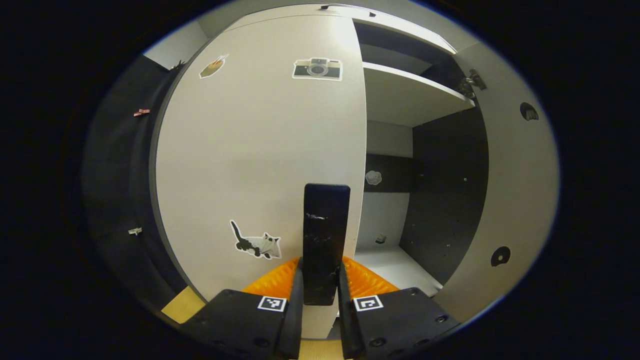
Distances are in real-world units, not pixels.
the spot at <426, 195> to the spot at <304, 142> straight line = 39 cm
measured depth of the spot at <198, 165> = 13 cm
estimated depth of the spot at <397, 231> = 47 cm
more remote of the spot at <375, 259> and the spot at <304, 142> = the spot at <375, 259>
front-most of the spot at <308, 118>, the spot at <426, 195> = the spot at <308, 118>
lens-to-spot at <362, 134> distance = 13 cm
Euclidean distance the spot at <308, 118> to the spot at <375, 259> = 46 cm
